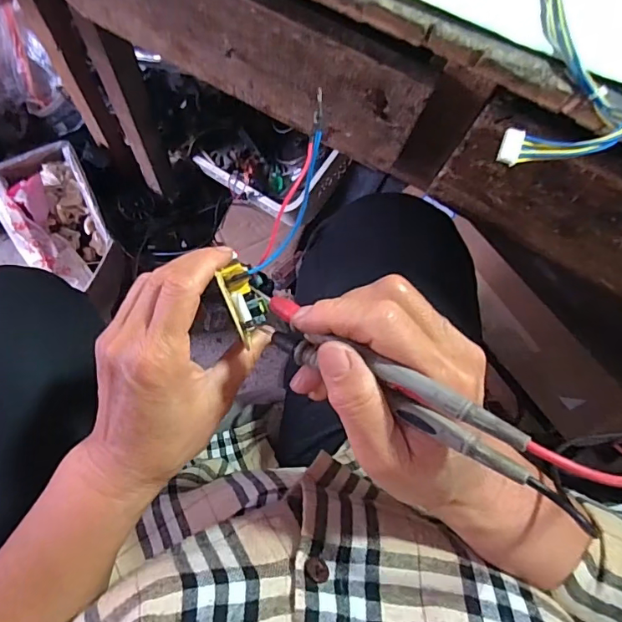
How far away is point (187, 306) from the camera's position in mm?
246

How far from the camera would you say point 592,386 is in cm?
60.0

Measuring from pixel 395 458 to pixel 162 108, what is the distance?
0.732 meters

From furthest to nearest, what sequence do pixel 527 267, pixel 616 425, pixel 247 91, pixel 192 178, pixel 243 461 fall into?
pixel 192 178, pixel 527 267, pixel 616 425, pixel 243 461, pixel 247 91

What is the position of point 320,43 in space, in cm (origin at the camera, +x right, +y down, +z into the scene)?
(0.6, -20.7, 35.3)

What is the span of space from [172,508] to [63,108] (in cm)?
91.4

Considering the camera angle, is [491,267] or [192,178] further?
[192,178]

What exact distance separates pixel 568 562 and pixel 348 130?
13.64 inches

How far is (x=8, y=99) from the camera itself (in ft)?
3.002

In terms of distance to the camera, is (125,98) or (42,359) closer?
(42,359)

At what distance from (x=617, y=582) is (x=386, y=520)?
117 mm

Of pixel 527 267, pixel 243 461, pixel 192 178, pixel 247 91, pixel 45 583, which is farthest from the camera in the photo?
pixel 192 178

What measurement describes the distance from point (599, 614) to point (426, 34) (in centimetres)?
32.7

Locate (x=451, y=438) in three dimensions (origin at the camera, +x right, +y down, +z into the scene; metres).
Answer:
(0.056, 0.051, 0.212)

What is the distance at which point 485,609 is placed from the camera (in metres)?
0.255

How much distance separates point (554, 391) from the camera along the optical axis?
0.616 metres

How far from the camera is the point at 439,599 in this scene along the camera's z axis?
0.842 ft

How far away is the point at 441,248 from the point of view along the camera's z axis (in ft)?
1.496

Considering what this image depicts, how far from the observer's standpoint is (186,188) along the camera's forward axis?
958 millimetres

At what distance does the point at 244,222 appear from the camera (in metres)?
0.909

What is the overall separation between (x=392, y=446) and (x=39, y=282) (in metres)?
0.361

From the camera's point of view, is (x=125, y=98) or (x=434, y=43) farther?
(x=125, y=98)

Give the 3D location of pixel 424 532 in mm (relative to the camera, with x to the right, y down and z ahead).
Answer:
(62, 124, 297)
